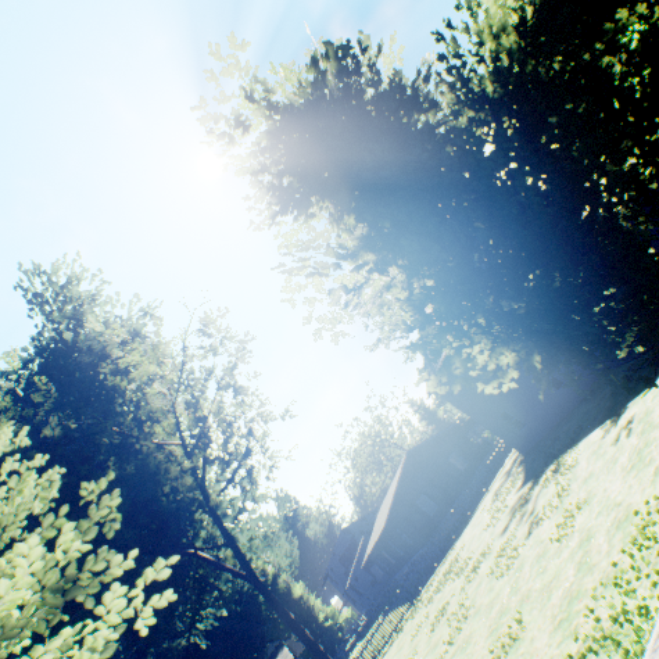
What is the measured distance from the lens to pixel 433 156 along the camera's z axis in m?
4.19

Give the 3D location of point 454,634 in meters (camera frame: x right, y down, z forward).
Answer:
(4.17, 10.18, 15.02)

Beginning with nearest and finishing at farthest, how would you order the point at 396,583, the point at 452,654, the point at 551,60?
the point at 551,60 → the point at 452,654 → the point at 396,583

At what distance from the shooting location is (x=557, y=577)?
10.1 metres

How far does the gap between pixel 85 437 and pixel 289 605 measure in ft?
138

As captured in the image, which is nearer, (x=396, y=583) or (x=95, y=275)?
(x=95, y=275)

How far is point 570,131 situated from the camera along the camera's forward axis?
3486 millimetres

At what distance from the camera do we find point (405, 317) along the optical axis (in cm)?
614

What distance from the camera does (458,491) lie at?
126 feet

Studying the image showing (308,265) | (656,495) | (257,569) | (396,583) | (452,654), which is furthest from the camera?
(257,569)

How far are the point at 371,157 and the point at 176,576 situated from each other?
23.5 meters

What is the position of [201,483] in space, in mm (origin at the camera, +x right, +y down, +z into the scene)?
(-5993, 7173, 20841)

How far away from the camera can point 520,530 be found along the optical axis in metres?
16.0

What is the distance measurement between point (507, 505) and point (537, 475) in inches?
113

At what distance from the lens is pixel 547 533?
42.5ft

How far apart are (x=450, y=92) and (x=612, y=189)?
2.54 m

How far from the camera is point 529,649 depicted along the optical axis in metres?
8.98

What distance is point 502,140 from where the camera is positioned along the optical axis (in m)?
3.77

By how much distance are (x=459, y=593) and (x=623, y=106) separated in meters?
19.1

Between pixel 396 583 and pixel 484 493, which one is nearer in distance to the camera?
pixel 484 493

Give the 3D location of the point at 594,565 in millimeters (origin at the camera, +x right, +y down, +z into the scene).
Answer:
(5175, 4593, 8784)

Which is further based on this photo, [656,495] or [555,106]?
[656,495]

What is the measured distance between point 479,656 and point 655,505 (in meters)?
6.41
